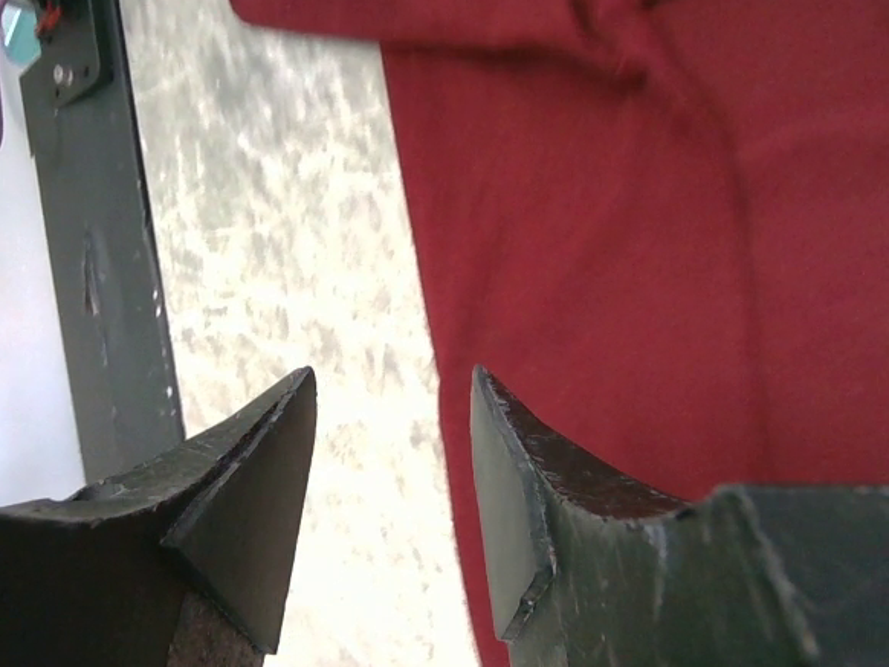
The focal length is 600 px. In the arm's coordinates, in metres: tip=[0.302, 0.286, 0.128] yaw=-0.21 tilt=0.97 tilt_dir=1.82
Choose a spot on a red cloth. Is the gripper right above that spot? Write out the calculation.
Red cloth: at (642, 133)
Going straight down, the gripper lands at: (549, 345)
Gap right in the image ≈ 0.035 m
Gap up in the image ≈ 0.080 m
Image right, in the arm's axes = (cos(yaw), sin(yaw)) = (cos(-0.21), sin(-0.21)) = (0.978, -0.208)
Image up, in the arm's axes = (-sin(yaw), cos(yaw)) = (0.208, 0.978)
Move = gap right · image right + gap up · image up = 0.035 · (0.978, -0.208) + 0.080 · (0.208, 0.978) = (0.051, 0.071) m
New position = tip + move = (0.302, 0.286) + (0.051, 0.071) = (0.353, 0.357) m
Distance to move = √(0.051² + 0.071²) = 0.087 m
Lined up (within 0.02 m)? 0.087 ≥ 0.02, so no
